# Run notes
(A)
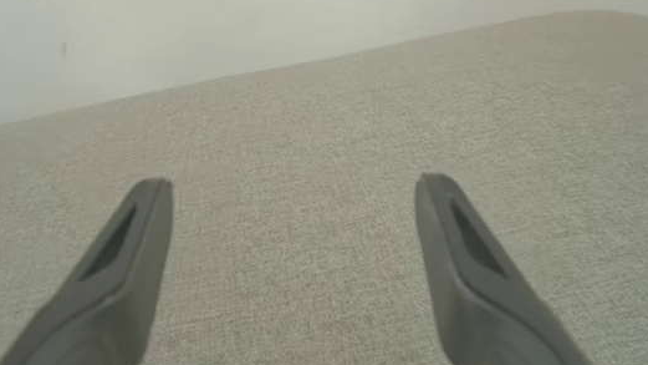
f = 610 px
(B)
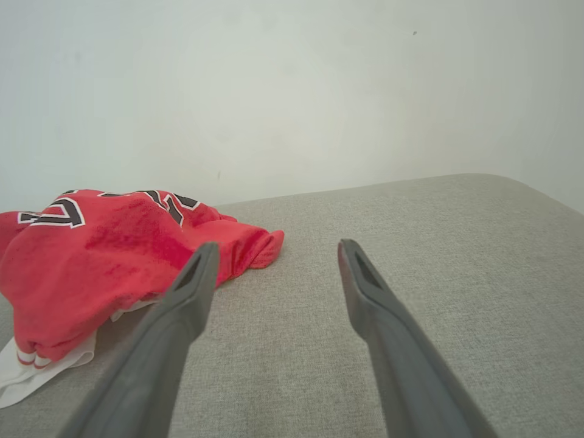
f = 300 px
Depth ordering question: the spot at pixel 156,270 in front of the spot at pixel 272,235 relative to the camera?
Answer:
Yep
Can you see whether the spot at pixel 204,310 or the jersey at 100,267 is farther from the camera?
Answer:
jersey at 100,267
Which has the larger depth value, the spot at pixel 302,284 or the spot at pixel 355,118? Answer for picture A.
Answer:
spot at pixel 355,118
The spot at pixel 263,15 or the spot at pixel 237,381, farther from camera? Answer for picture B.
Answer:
spot at pixel 263,15
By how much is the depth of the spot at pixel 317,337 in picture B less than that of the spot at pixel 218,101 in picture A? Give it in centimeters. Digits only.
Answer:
19.1
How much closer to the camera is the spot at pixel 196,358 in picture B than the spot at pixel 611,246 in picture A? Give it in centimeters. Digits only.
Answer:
3.5
